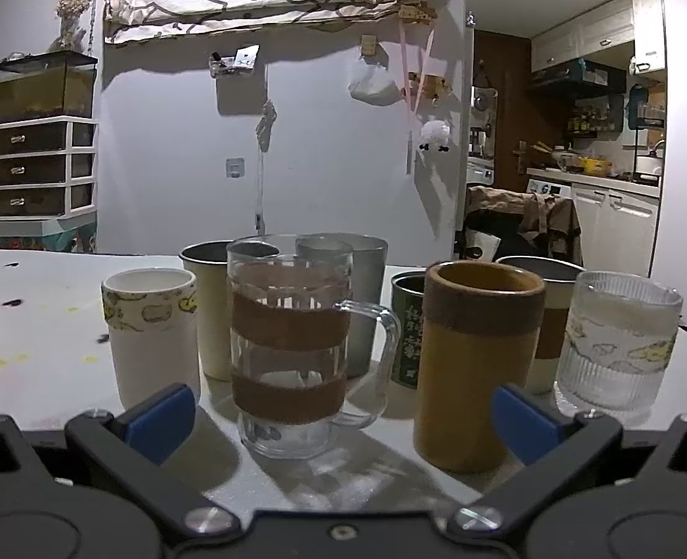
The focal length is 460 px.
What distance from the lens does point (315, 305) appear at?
0.246m

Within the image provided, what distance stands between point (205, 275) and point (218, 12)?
1.142m

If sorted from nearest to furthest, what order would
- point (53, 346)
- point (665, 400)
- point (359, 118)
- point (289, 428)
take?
point (289, 428)
point (665, 400)
point (53, 346)
point (359, 118)

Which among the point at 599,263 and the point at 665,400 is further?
the point at 599,263

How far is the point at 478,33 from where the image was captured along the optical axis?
3061 millimetres

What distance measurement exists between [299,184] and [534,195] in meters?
0.774

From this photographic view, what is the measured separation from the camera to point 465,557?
0.049 meters

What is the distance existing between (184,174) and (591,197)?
213.7 centimetres

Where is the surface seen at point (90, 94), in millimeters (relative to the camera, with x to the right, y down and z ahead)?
(-795, -575, 1207)

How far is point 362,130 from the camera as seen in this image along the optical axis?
4.198ft

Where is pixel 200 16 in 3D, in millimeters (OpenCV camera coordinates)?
(-420, -764, 1141)

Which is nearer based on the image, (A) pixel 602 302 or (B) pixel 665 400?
(A) pixel 602 302

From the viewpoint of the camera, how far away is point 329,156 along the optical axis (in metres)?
1.300

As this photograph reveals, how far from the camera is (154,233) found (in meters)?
1.353

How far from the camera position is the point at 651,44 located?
1594 mm

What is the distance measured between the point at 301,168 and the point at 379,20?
496 mm

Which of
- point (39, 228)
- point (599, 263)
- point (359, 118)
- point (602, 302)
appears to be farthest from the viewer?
point (599, 263)

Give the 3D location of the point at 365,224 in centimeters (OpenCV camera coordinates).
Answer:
(6.4, -16.1, 134.9)

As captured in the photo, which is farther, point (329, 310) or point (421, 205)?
point (421, 205)

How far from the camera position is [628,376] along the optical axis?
22.1cm

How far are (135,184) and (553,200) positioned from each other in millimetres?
1351

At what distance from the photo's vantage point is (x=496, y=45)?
3089mm

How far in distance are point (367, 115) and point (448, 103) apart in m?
0.240
